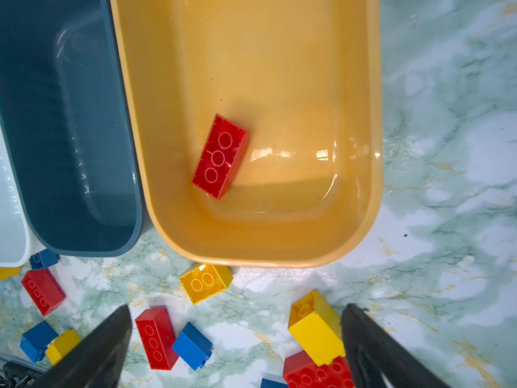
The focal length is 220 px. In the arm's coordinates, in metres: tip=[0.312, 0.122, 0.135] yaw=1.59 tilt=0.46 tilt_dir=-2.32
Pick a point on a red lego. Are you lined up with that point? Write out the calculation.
Red lego: at (228, 140)
Where the gripper would land: (262, 255)
Error right in the picture ≈ -0.039 m
Error up in the picture ≈ 0.077 m
Picture right, in the arm's axes = (cos(yaw), sin(yaw)) = (cos(1.59), sin(1.59)) = (-0.019, 1.000)
Picture up, in the arm's axes = (-sin(yaw), cos(yaw)) = (-1.000, -0.019)
Move = error right · picture right + error up · picture up = -0.039 · (-0.019, 1.000) + 0.077 · (-1.000, -0.019) = (-0.076, -0.040) m
Target = tip + move = (0.312, 0.122) + (-0.076, -0.040) = (0.236, 0.082) m
Distance to move = √((-0.076)² + (-0.040)²) = 0.086 m
Lined up (within 0.02 m)? 0.086 ≥ 0.02, so no
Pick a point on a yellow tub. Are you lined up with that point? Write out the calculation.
Yellow tub: at (273, 63)
Where the gripper would land: (262, 255)
Error right in the picture ≈ -0.004 m
Error up in the picture ≈ 0.136 m
Picture right, in the arm's axes = (cos(yaw), sin(yaw)) = (cos(1.59), sin(1.59)) = (-0.019, 1.000)
Picture up, in the arm's axes = (-sin(yaw), cos(yaw)) = (-1.000, -0.019)
Move = error right · picture right + error up · picture up = -0.004 · (-0.019, 1.000) + 0.136 · (-1.000, -0.019) = (-0.136, -0.007) m
Target = tip + move = (0.312, 0.122) + (-0.136, -0.007) = (0.176, 0.115) m
Distance to move = √((-0.136)² + (-0.007)²) = 0.136 m
Lined up (within 0.02 m)? 0.136 ≥ 0.02, so no
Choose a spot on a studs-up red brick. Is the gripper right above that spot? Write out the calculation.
Studs-up red brick: at (308, 379)
Where the gripper would land: (262, 255)
Error right in the picture ≈ 0.036 m
Error up in the picture ≈ -0.128 m
Picture right, in the arm's axes = (cos(yaw), sin(yaw)) = (cos(1.59), sin(1.59)) = (-0.019, 1.000)
Picture up, in the arm's axes = (-sin(yaw), cos(yaw)) = (-1.000, -0.019)
Move = error right · picture right + error up · picture up = 0.036 · (-0.019, 1.000) + (-0.128) · (-1.000, -0.019) = (0.127, 0.038) m
Target = tip + move = (0.312, 0.122) + (0.127, 0.038) = (0.439, 0.160) m
Distance to move = √(0.127² + 0.038²) = 0.133 m
Lined up (within 0.02 m)? 0.133 ≥ 0.02, so no
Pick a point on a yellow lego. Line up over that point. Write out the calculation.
Yellow lego: at (315, 319)
Where the gripper would land: (262, 255)
Error right in the picture ≈ 0.038 m
Error up in the picture ≈ -0.060 m
Picture right, in the arm's axes = (cos(yaw), sin(yaw)) = (cos(1.59), sin(1.59)) = (-0.019, 1.000)
Picture up, in the arm's axes = (-sin(yaw), cos(yaw)) = (-1.000, -0.019)
Move = error right · picture right + error up · picture up = 0.038 · (-0.019, 1.000) + (-0.060) · (-1.000, -0.019) = (0.059, 0.039) m
Target = tip + move = (0.312, 0.122) + (0.059, 0.039) = (0.371, 0.161) m
Distance to move = √(0.059² + 0.039²) = 0.071 m
Lined up already (within 0.02 m)? 0.071 ≥ 0.02, so no
